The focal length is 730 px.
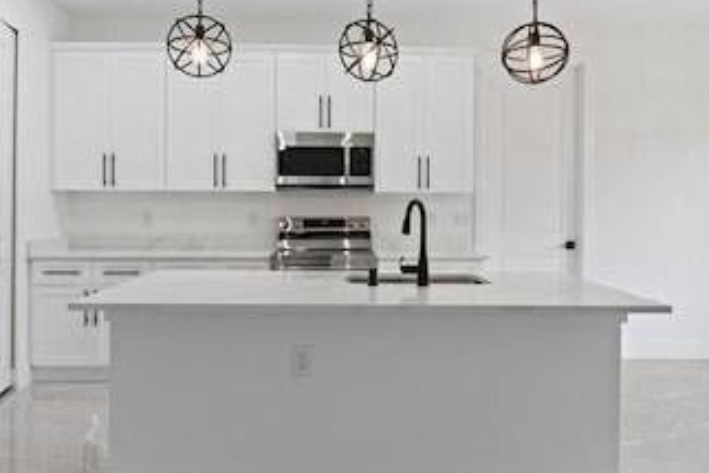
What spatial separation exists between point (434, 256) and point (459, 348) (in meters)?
2.19

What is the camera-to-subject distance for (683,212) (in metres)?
5.79

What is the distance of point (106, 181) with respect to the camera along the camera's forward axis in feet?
17.1

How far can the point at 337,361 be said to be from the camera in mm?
2866

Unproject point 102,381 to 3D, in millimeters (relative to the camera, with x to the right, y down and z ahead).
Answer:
(-1702, 975, 4931)

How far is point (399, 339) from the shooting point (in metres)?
2.86

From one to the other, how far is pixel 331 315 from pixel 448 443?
0.69 m

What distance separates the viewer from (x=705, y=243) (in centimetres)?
580

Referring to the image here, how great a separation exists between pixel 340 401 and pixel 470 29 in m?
3.63

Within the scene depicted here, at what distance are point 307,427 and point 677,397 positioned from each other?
2.85m

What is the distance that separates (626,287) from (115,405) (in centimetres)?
427

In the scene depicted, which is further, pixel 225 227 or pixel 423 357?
pixel 225 227

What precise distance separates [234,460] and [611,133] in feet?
13.6

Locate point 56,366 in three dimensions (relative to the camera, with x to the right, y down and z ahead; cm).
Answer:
(-200, 87, 490)

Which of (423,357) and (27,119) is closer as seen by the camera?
(423,357)

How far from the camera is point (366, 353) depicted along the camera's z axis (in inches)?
113

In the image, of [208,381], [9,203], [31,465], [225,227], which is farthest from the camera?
[225,227]

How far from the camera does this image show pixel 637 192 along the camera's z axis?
18.9 ft

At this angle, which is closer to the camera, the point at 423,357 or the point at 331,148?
the point at 423,357

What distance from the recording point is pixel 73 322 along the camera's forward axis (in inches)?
191

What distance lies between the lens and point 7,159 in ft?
14.8

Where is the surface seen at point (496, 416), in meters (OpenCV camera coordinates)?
(0.56, 0.70, 2.88)

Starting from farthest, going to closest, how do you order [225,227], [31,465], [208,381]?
[225,227] > [31,465] > [208,381]
